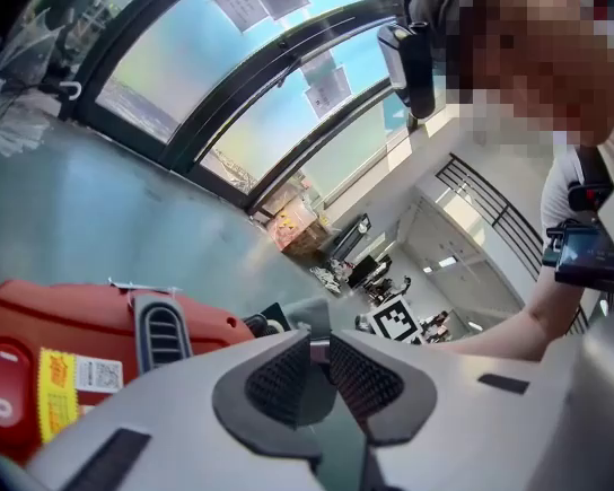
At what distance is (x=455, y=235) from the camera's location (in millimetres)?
2808

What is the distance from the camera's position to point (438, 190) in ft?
8.644

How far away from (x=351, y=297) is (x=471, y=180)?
336.0 cm

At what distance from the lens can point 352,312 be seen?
2.242 m

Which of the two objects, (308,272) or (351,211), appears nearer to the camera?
(308,272)

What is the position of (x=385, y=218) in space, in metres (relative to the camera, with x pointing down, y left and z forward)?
(-0.572, -1.617, 3.308)

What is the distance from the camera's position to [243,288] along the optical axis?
2.915 feet

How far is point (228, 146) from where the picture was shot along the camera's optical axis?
1141 millimetres

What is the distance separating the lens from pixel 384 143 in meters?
2.031

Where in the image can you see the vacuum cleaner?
[73, 352]

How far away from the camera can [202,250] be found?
0.832m

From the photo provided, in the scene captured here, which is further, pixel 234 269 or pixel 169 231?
pixel 234 269

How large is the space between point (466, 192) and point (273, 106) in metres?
3.609

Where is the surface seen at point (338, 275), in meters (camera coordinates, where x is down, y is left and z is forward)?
(0.496, -0.502, 2.712)

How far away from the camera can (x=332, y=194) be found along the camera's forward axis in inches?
89.25

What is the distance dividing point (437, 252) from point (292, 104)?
4.991 m

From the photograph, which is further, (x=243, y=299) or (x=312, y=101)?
(x=312, y=101)

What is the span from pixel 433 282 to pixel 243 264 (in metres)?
6.448
